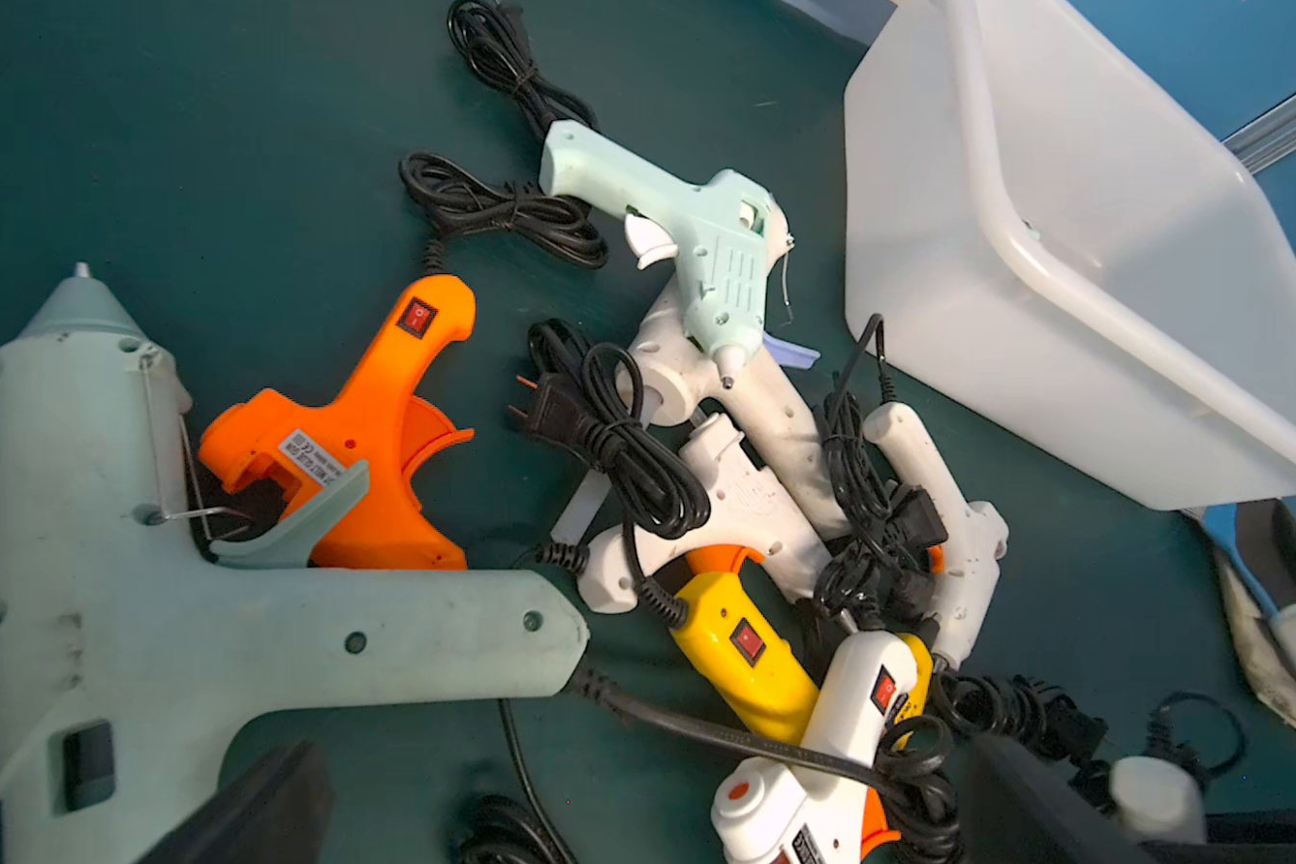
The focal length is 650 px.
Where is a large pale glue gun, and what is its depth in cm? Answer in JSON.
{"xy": [144, 645], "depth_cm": 15.4}
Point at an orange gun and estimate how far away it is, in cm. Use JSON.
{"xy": [384, 427], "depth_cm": 21.8}
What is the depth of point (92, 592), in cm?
15.4
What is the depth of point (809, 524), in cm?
29.1
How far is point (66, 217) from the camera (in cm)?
21.5
